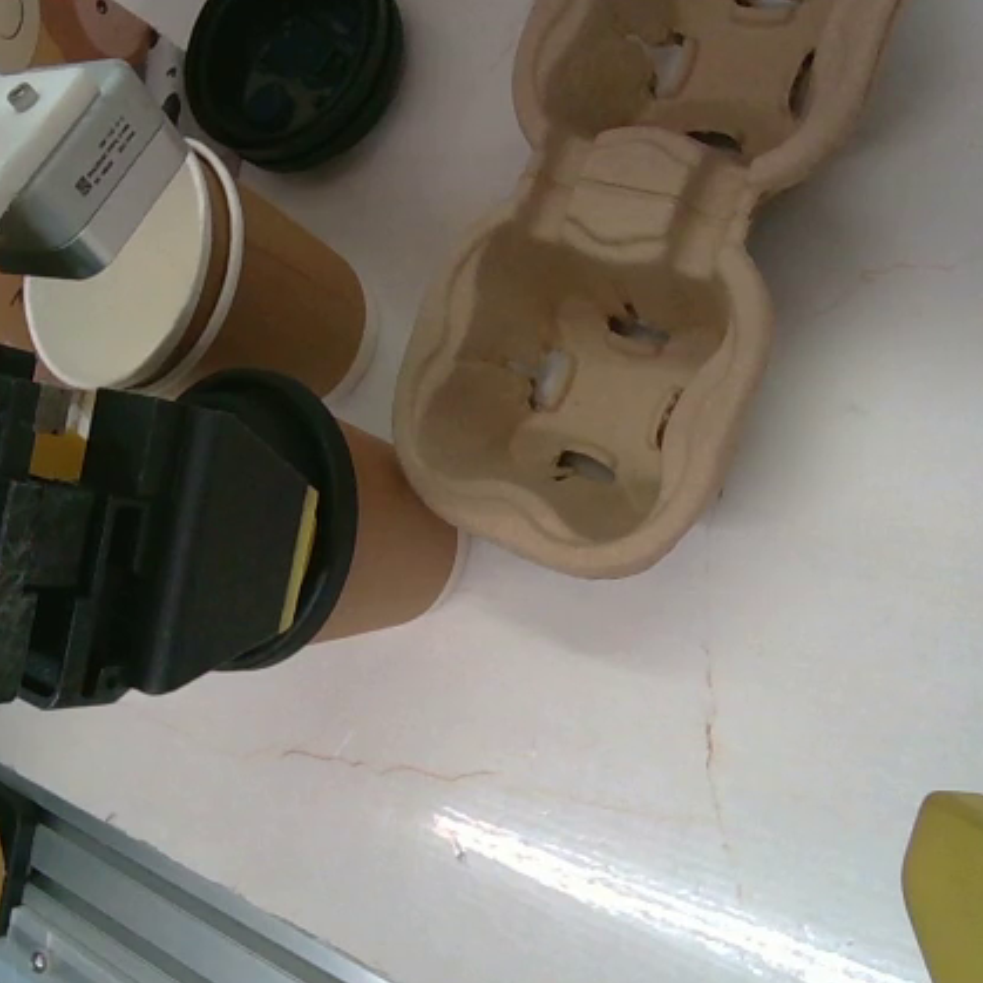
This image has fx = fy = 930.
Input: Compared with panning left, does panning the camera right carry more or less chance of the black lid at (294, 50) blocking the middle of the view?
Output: less
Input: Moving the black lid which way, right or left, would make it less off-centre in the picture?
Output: right
